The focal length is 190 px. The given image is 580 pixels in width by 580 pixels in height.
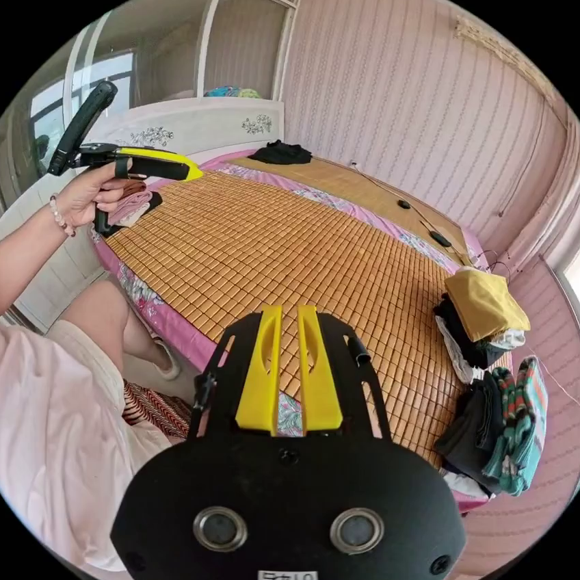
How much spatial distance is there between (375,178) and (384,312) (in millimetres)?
1708

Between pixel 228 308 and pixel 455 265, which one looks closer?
pixel 228 308

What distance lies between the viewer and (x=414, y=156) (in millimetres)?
1350

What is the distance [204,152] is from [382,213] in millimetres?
1390

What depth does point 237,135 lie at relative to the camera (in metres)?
1.367

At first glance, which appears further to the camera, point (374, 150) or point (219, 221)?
point (374, 150)

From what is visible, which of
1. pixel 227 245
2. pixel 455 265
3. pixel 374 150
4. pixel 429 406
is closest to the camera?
pixel 429 406

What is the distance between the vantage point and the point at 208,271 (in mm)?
574

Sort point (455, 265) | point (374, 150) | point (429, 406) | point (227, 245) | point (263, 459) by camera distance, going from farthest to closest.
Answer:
point (374, 150) > point (455, 265) > point (227, 245) > point (429, 406) > point (263, 459)

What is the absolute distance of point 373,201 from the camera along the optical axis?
1.172m

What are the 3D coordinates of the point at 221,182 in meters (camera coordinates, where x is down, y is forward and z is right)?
(-0.659, 1.043, -0.412)

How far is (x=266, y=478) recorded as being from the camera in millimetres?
35

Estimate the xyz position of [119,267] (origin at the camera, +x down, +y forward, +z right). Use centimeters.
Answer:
(-9.8, 55.5, -64.0)

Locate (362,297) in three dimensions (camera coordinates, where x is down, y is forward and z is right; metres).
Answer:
(0.023, 0.583, 0.228)

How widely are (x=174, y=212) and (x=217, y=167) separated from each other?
2.381 feet

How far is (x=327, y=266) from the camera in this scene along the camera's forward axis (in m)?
0.660

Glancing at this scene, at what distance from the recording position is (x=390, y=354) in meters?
0.464

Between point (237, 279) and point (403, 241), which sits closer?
point (237, 279)

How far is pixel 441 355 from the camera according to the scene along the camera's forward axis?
47.9cm

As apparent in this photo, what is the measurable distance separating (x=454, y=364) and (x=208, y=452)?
2.321 ft

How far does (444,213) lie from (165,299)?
229.7 cm

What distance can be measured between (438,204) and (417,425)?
201.1cm

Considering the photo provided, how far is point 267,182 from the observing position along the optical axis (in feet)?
3.602
